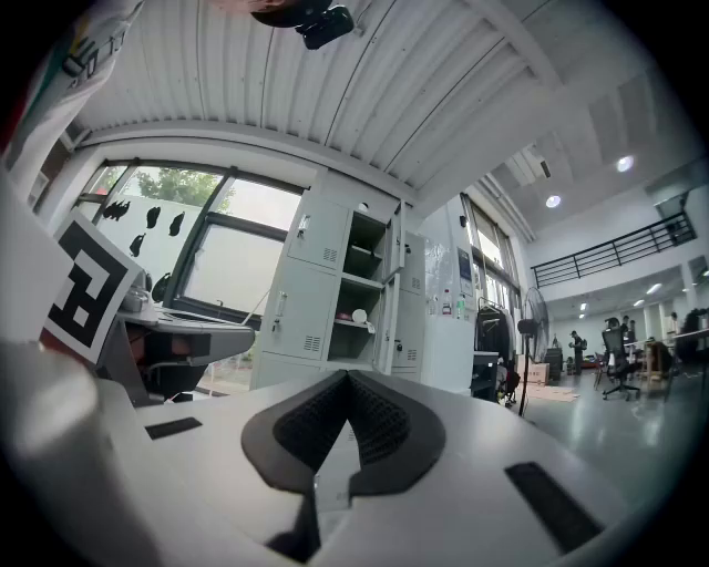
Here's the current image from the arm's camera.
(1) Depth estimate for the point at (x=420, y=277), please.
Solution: 1056 mm.
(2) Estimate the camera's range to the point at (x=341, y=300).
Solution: 1167 mm.
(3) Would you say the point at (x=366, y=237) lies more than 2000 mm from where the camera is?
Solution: No.
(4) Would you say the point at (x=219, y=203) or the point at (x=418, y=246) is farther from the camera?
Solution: The point at (x=219, y=203).
